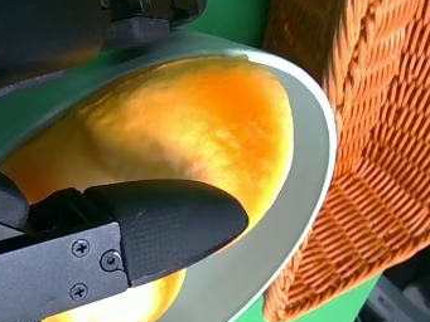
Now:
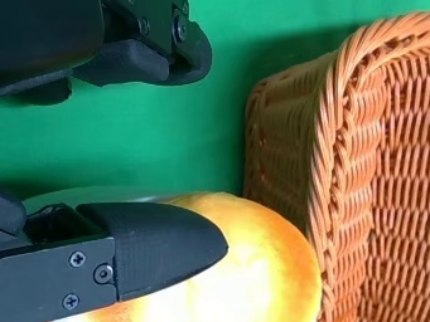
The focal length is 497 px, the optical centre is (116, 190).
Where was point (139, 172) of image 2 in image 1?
hidden
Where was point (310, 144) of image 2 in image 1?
[338, 12]
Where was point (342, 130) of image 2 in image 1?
[375, 1]
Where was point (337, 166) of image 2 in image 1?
[361, 40]
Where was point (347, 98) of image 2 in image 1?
out of view
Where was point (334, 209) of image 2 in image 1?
[350, 82]
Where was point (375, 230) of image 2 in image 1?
[398, 77]
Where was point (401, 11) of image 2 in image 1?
out of view
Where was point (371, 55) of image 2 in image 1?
out of view
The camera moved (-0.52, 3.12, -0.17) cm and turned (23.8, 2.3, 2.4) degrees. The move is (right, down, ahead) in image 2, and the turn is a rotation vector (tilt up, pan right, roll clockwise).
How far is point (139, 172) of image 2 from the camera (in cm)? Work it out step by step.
In image 1: hidden, so can't triangulate
Depth ≈ 26.1 cm
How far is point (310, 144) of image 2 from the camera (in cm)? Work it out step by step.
In image 1: (338, 12)
Lens distortion: small
Without the rotation = (338, 12) rotated by (-23.8, -2.3, -2.4) degrees = (299, 219)
Parallax in y = 219 - 144 = 75 px
Pixels from centre = 219 - 190 = 29 px
Depth = (focal length × move down - pixels from centre × move ahead) / parallax = (497 × 3.12 - 29 × (-0.17)) / 75 = (1550.64 - (-4.93)) / 75 = 1555.57 / 75 = 20.7 cm
